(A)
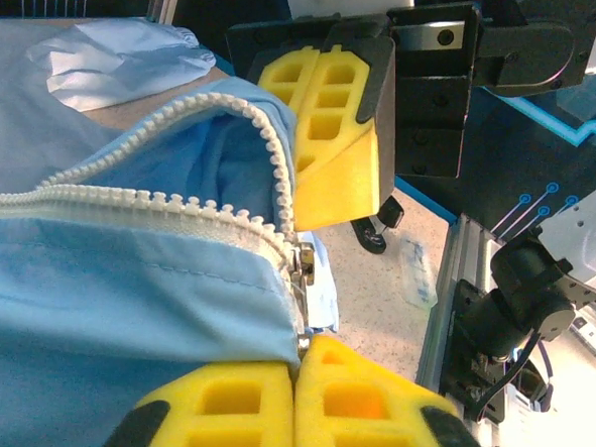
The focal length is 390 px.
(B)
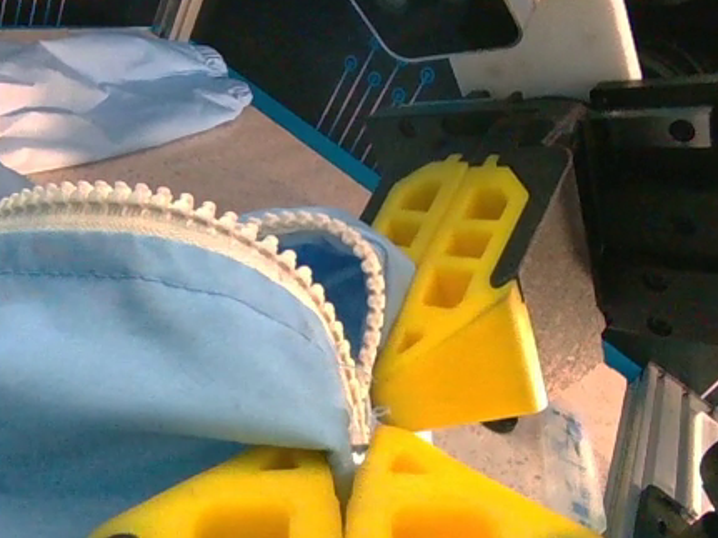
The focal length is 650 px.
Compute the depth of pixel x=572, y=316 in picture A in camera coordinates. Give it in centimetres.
About 37.5 cm

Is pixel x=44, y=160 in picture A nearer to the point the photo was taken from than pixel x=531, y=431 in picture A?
Yes

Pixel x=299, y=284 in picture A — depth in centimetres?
About 9.5 cm

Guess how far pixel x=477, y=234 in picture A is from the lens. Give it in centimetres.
About 72.4 cm

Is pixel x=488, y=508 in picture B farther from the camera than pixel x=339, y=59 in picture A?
No

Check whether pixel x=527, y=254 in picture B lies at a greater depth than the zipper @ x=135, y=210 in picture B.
Yes

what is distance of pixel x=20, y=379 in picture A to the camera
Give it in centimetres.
About 8.0 cm

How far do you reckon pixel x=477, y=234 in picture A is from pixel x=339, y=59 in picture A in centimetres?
About 67.1 cm

